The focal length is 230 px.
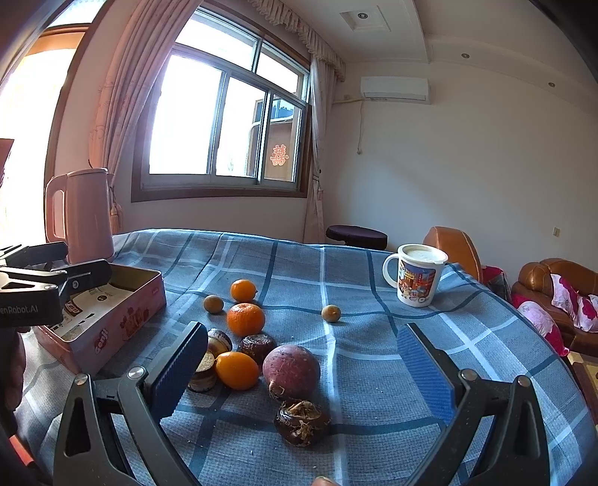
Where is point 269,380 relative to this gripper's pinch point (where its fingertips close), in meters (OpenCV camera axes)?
(-0.027, 0.065, 0.040)

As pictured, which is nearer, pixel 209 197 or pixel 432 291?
pixel 432 291

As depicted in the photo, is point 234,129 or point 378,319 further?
point 234,129

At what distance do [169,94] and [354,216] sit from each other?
218.3 cm

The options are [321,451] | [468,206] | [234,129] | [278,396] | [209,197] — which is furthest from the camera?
[468,206]

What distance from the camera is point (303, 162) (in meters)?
2.323

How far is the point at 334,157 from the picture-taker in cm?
250.4

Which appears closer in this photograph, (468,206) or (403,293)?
(403,293)

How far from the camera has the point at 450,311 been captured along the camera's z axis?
0.331m

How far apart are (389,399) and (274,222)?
2.015m

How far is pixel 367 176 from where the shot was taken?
7.764 ft

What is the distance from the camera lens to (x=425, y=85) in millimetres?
1640

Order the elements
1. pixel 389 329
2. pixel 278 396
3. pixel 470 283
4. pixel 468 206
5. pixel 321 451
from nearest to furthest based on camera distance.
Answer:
pixel 321 451 → pixel 278 396 → pixel 389 329 → pixel 470 283 → pixel 468 206

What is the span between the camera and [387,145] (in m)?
2.165

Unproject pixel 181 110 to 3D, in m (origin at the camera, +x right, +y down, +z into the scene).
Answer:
(-0.787, -0.957, 1.119)

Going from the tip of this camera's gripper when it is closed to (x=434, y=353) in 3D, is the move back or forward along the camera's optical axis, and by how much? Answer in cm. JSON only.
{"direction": "back", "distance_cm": 5.4}

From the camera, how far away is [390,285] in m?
0.446

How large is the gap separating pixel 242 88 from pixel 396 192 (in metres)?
1.826

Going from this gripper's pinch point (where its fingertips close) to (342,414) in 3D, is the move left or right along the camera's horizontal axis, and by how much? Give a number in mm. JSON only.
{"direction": "right", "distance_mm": 34}

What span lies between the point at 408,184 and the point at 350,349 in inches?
92.49

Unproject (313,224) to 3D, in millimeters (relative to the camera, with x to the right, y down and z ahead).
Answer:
(130, -364, 2516)

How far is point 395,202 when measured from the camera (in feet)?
7.436

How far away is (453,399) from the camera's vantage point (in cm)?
5.3

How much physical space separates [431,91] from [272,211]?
2215 mm

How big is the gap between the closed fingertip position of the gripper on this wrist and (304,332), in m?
0.171

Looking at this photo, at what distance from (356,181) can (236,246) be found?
88.96 inches

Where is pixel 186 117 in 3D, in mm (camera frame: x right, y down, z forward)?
(-765, -931, 1173)
